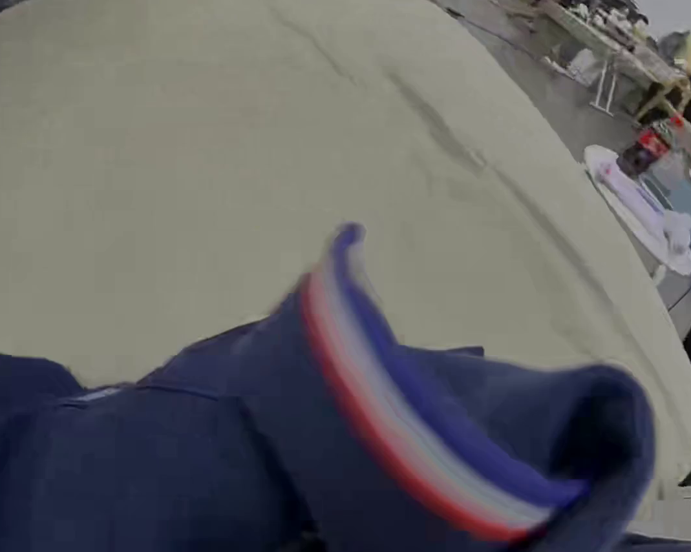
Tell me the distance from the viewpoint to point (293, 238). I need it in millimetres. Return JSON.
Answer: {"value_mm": 238}
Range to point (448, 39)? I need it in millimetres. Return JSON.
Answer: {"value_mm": 595}
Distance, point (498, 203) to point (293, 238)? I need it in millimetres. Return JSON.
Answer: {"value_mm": 195}
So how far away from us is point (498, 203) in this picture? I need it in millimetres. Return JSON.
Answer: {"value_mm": 318}
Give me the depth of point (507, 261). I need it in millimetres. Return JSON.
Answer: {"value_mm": 277}
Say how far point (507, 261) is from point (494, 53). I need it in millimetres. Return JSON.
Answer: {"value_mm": 2698}
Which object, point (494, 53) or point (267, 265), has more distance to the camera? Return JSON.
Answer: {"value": "point (494, 53)"}
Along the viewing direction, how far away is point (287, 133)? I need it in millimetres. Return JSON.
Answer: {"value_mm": 299}
